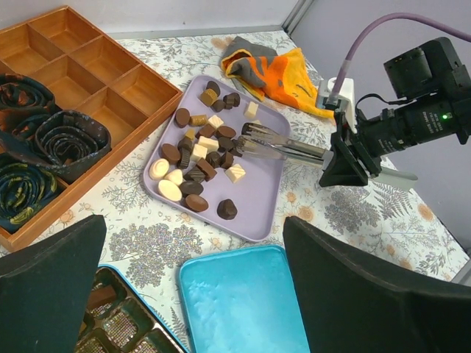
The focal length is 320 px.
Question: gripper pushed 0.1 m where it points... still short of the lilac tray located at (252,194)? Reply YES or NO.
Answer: YES

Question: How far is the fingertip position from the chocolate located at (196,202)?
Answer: 0.319 m

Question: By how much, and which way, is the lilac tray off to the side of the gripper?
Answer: right by 0.093 m

